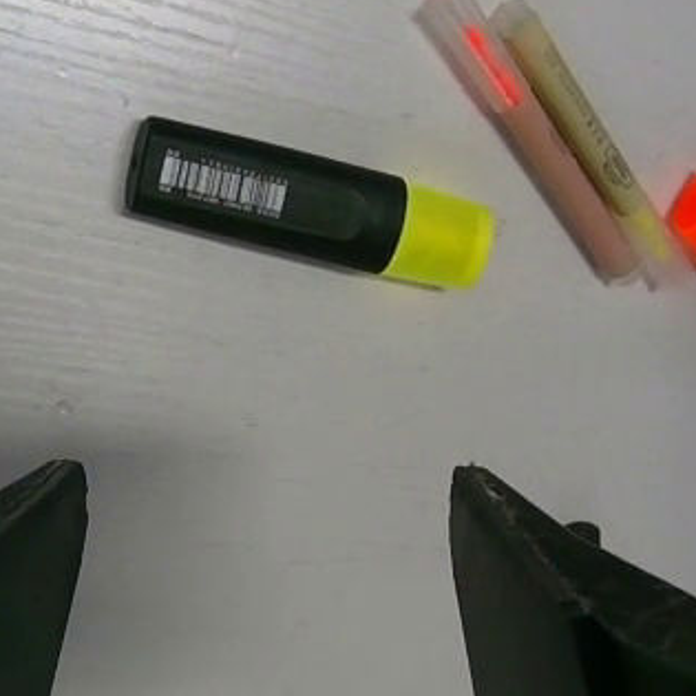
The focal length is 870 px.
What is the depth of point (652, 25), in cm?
27.6
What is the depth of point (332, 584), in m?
0.28
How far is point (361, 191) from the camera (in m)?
0.23
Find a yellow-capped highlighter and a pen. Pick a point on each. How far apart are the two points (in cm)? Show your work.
Yellow-capped highlighter: pixel (219, 184), depth ≈ 21.5 cm
Pen: pixel (451, 14), depth ≈ 23.6 cm
Gap in the image plane ≈ 8.0 cm
Depth gap = 23.6 - 21.5 = 2.1 cm
Total distance = √(gap in the image plane² + depth gap²) = √(8.0² + 2.1²) = 8.3 cm
